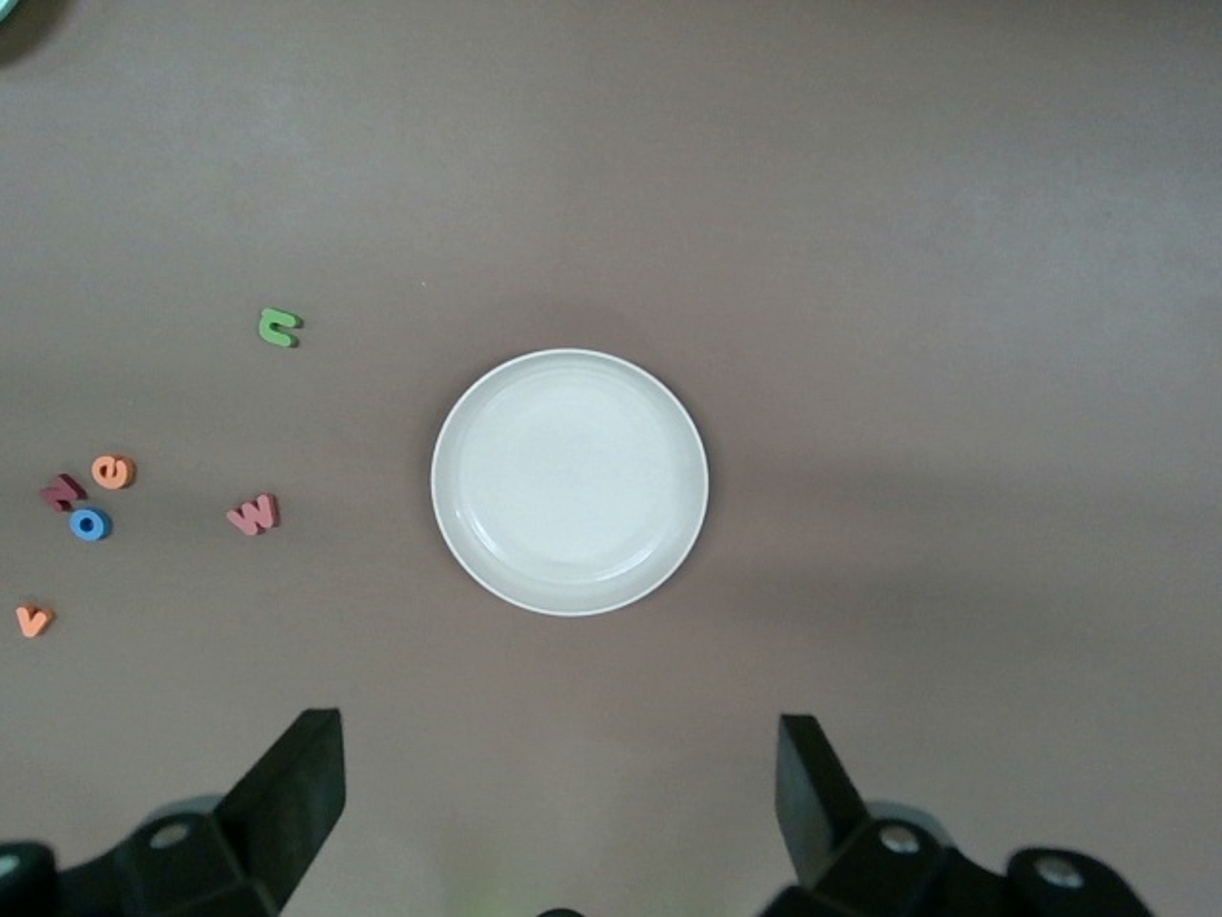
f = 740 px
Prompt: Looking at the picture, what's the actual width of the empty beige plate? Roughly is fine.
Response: 20 cm

